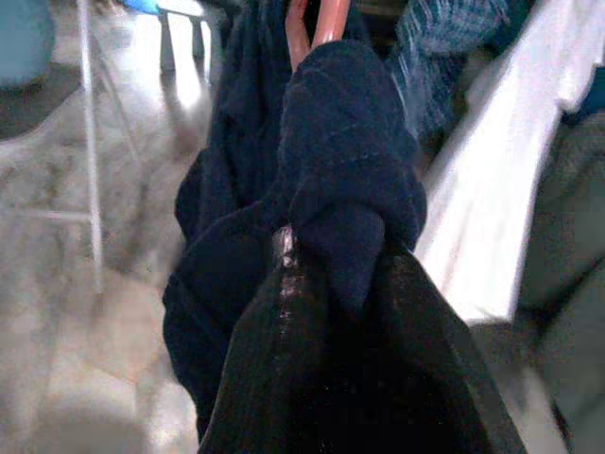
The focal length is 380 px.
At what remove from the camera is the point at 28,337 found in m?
0.848

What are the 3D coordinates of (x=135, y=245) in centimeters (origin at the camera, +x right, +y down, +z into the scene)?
(-46.4, 6.2, 105.6)

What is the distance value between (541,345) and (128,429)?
93.1cm

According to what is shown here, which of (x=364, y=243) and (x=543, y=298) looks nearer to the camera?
(x=364, y=243)

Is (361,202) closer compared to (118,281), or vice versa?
(361,202)

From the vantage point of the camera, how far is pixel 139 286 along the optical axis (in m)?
0.966

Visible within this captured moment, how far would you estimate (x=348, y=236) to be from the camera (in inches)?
2.58

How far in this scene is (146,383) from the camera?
2.669 feet

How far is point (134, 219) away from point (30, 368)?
17.81 inches

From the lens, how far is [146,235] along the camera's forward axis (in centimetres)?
108.3

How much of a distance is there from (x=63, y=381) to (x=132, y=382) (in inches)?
5.50

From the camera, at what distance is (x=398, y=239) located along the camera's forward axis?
72 millimetres

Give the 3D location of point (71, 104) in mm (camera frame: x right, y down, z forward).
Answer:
(-481, -246, 789)

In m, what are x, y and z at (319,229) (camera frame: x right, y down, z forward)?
(0.003, 0.001, 0.068)

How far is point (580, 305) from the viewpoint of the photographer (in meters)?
0.816

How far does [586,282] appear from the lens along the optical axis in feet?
2.677

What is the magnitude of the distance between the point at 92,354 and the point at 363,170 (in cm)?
95.3

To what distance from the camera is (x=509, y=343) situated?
98.7 cm

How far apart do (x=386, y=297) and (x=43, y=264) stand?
1.140 m

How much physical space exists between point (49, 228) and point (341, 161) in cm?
121.3

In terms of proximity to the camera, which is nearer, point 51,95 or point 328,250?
point 328,250
